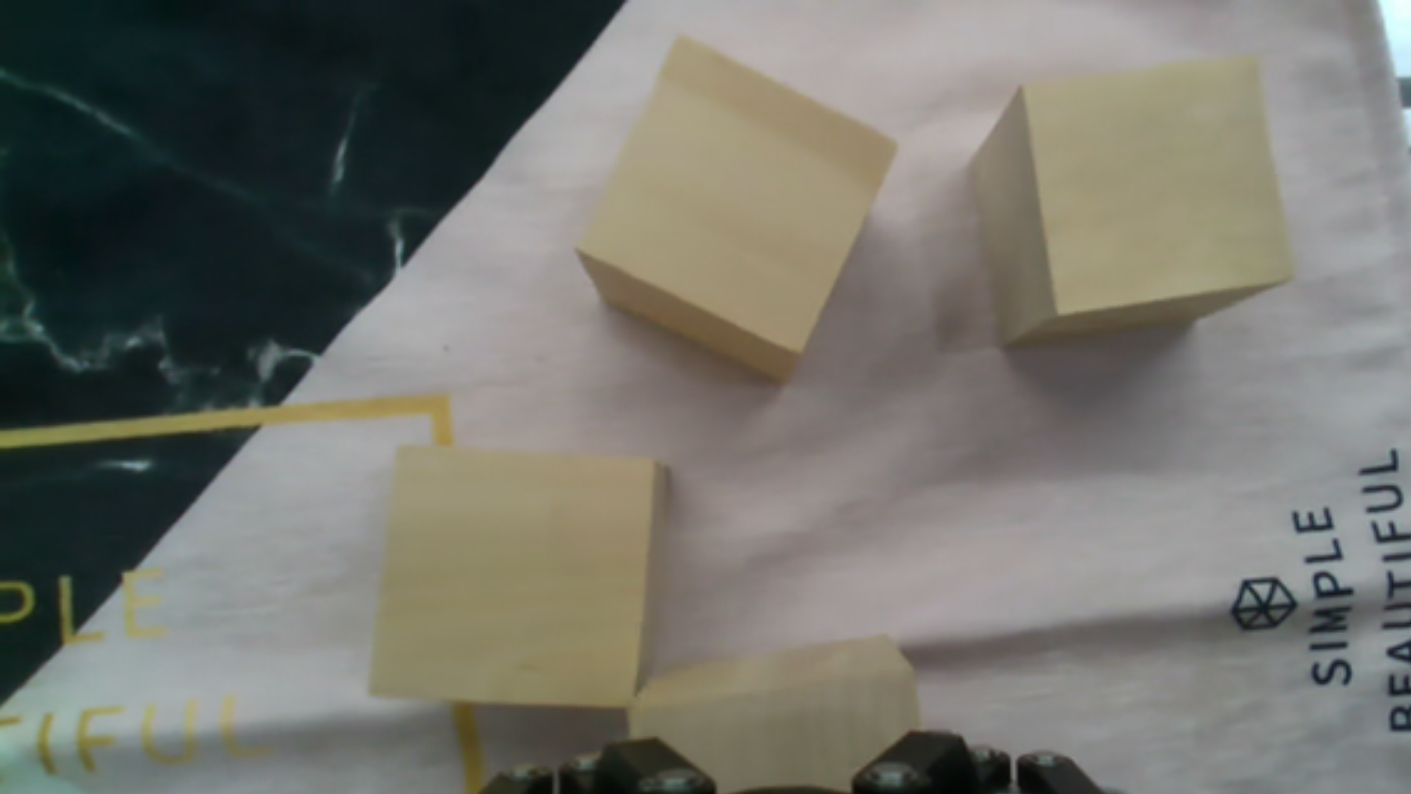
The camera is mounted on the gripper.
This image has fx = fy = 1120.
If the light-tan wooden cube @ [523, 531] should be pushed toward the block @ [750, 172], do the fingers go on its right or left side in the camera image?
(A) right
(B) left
B
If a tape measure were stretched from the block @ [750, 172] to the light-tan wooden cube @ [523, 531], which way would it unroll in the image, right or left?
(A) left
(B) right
A
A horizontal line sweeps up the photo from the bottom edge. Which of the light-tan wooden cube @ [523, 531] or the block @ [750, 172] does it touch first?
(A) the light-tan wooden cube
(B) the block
A
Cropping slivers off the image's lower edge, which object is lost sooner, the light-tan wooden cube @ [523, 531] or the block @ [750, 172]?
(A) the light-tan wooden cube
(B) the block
A
